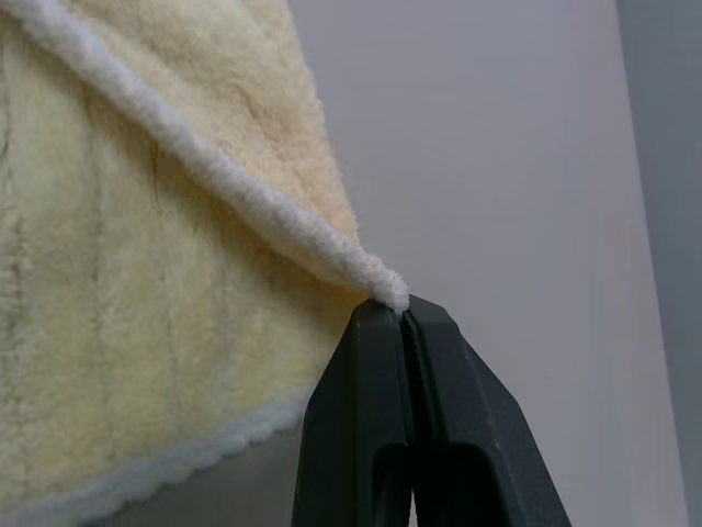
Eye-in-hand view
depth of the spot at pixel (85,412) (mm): 70
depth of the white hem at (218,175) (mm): 79
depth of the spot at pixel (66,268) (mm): 69
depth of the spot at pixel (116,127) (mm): 74
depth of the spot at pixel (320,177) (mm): 102
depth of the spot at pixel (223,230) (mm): 85
